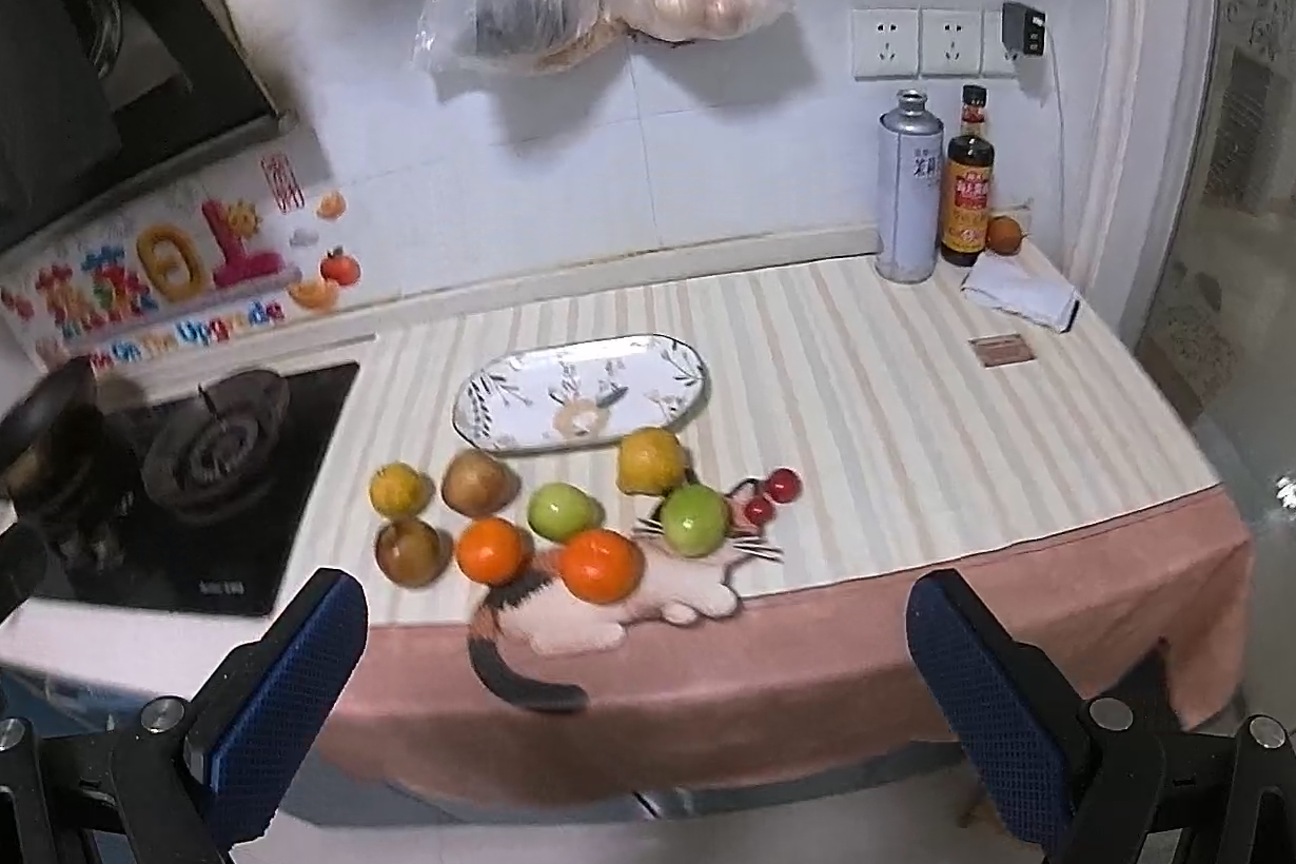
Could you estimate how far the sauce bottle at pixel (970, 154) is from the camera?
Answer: 69.3cm
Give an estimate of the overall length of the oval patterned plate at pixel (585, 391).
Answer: 28.2cm
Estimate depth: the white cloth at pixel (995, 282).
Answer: 73.5cm
